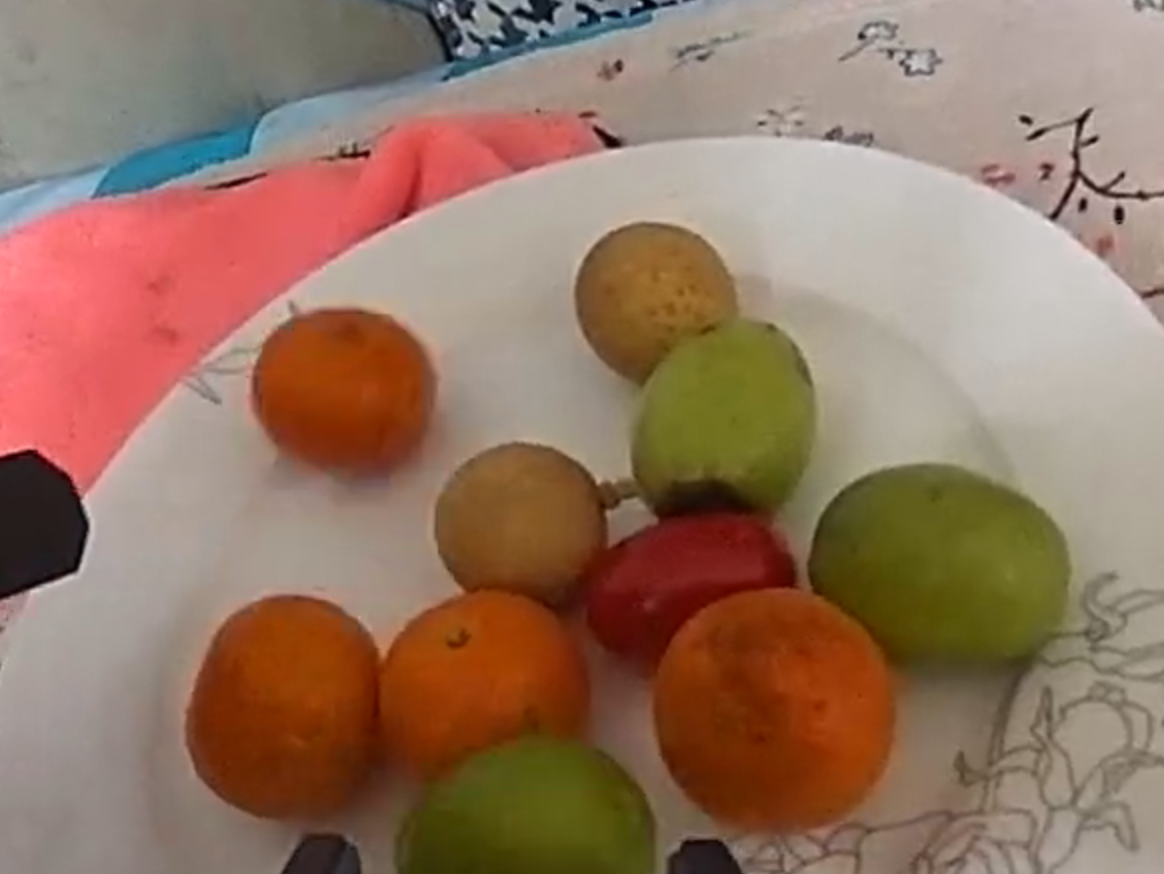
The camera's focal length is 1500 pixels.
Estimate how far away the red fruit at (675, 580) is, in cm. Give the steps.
Actual size: about 3.1 cm
Opposite edges: (591, 632), (772, 522)
Size in pixels = sqrt((772 - 591)^2 + (632 - 522)^2) = 212 px
Distance = focal length * actual size / size in pixels = 1500 * 3.1 / 212 = 21.9 cm
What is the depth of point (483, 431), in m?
0.271
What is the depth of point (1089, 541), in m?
0.200
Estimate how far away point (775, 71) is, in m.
0.316
